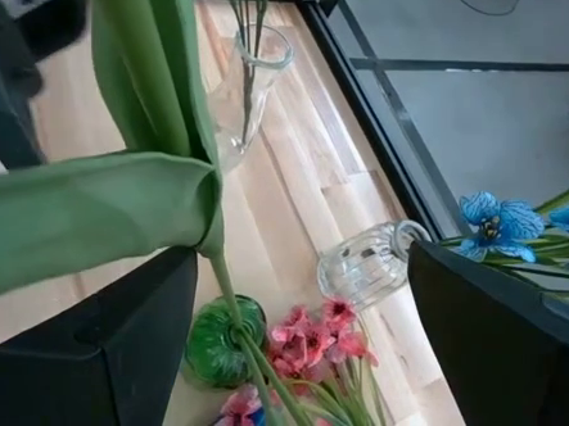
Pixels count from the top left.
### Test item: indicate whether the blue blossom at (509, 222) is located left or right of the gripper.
right

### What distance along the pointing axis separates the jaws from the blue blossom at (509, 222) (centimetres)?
about 4.4 cm

